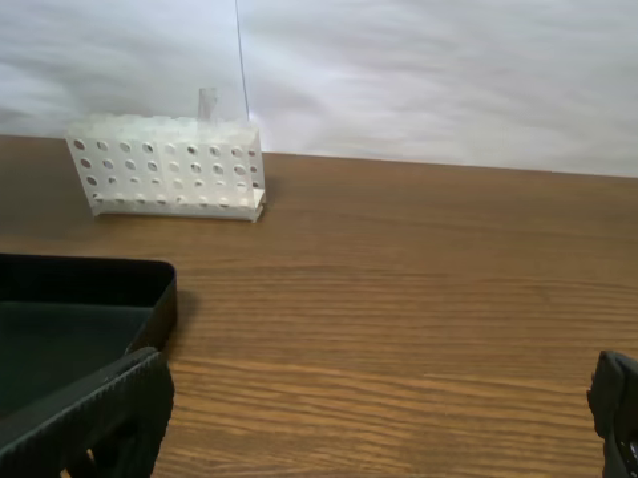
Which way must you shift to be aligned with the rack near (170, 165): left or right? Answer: Going by the photo, left.
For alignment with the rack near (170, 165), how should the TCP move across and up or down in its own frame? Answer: The in-plane displacement from the gripper axis to the rack near (170, 165) amounts to 22.0 centimeters to the left and 6.6 centimeters down.
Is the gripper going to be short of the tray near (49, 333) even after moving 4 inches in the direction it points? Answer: Yes
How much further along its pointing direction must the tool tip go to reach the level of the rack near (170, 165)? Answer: Around 35.1 centimeters forward.
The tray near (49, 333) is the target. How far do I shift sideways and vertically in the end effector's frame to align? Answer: Move the gripper 25.2 centimeters to the left and 14.1 centimeters down.
